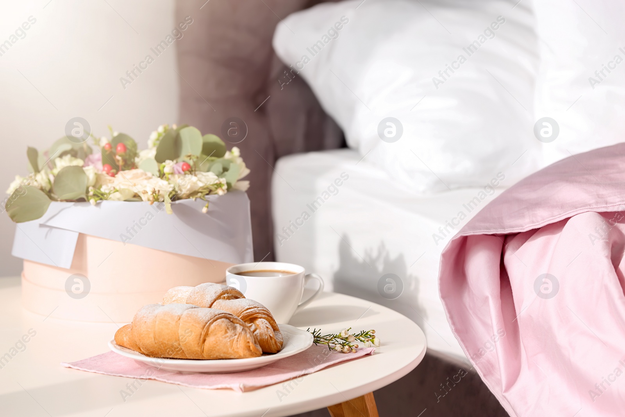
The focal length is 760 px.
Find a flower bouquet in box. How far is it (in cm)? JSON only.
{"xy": [127, 220], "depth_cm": 88.3}
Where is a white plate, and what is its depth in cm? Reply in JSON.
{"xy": [225, 365], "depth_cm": 70.2}
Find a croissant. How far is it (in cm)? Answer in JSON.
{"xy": [187, 332], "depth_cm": 70.3}
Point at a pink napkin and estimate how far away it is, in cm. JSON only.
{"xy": [220, 380], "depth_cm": 70.6}
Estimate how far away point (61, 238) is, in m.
0.89
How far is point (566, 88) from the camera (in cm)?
110.9
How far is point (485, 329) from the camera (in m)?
0.86
